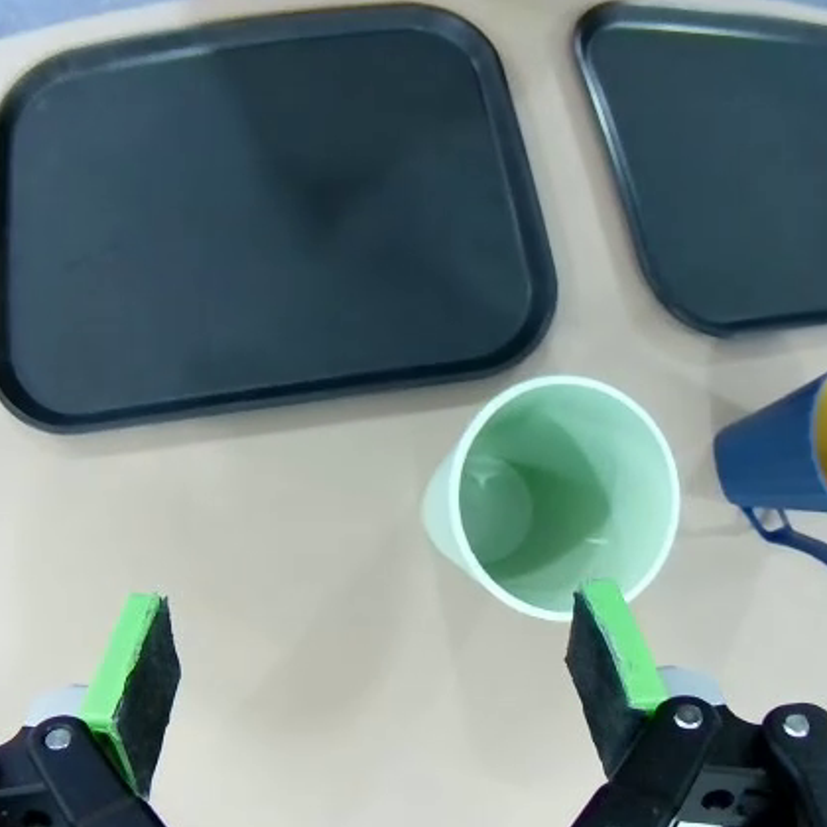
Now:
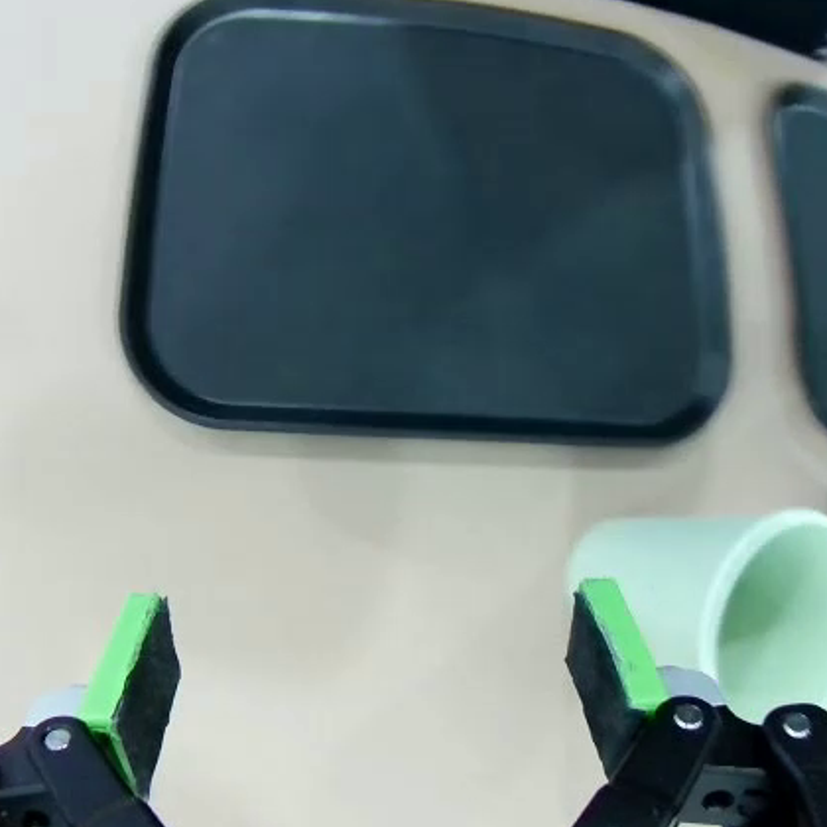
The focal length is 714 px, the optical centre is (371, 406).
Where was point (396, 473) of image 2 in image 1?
[243, 445]
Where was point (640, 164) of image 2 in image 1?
[438, 119]
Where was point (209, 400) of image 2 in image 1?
[73, 413]
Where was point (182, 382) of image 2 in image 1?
[47, 403]
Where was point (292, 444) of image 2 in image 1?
[148, 436]
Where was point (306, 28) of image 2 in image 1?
[116, 78]
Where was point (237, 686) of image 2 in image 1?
hidden
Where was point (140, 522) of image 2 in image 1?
[35, 528]
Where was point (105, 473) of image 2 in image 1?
[1, 491]
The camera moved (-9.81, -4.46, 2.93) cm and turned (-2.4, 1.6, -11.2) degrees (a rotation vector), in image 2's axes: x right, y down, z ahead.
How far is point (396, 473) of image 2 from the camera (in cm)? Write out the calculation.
Same point in image 1: (243, 445)
Lens distortion: small
Corrected for the turn = (243, 445) rotated by (2.4, -1.6, 11.2) degrees = (220, 388)
Shift in x = 220 − 396 = -176 px
Pixels from centre = 220 − 371 = -151 px
Depth = (focal length × move right − pixels from centre × move ahead) ÷ shift = (714 × (-9.81) − (-151) × 2.93) ÷ (-176) = (-7004.34 − (-442.43)) ÷ (-176) = -6561.91 ÷ (-176) = 37.3 cm
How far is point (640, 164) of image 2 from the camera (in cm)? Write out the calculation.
Same point in image 1: (438, 119)
Lens distortion: too large to triangulate
Estimated depth ≈ 40.6 cm
